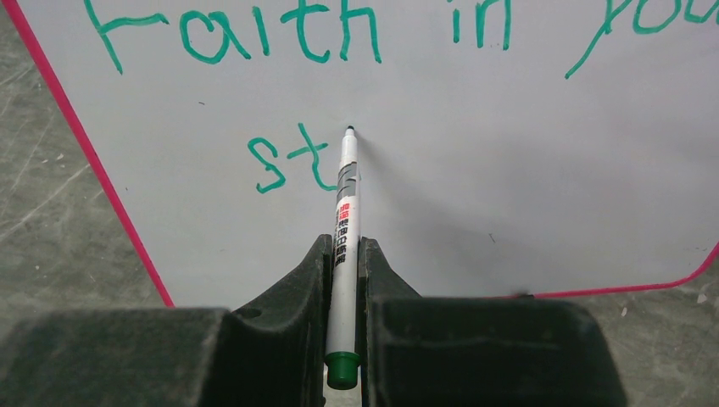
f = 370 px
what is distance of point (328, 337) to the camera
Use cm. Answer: Its depth is about 10.0 cm.
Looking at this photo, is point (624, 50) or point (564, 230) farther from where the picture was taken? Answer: The farther one is point (564, 230).
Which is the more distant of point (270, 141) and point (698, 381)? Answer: point (698, 381)
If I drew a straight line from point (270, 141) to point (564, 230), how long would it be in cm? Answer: ~20.6 cm
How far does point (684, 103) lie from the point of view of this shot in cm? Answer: About 20.3 cm from the camera.
